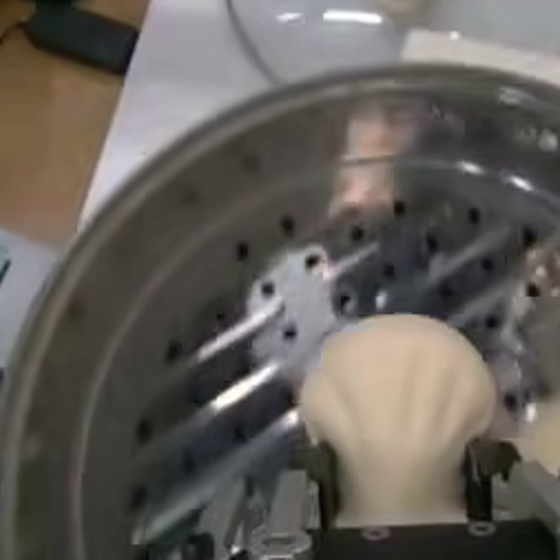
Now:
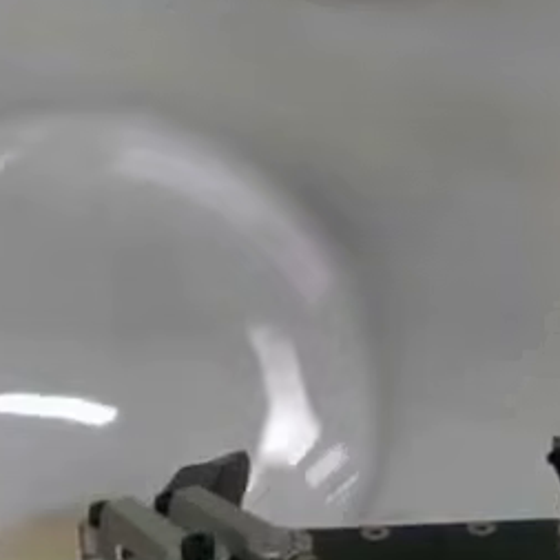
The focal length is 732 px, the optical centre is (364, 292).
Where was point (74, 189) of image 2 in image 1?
out of view
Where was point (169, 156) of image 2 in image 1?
out of view
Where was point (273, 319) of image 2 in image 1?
out of view
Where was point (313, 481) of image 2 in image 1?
out of view
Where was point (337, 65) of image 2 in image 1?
out of view
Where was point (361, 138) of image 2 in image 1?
out of view
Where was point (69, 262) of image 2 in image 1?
out of view
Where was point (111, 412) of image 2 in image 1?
out of view
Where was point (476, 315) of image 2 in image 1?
out of view
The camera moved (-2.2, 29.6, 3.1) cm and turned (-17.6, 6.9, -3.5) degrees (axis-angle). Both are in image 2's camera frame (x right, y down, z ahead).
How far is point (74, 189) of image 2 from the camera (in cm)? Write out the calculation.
In image 1: out of view, so can't triangulate
Depth ~ 41.0 cm
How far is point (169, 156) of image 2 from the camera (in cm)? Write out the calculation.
In image 1: out of view, so can't triangulate
Depth ~ 42.0 cm
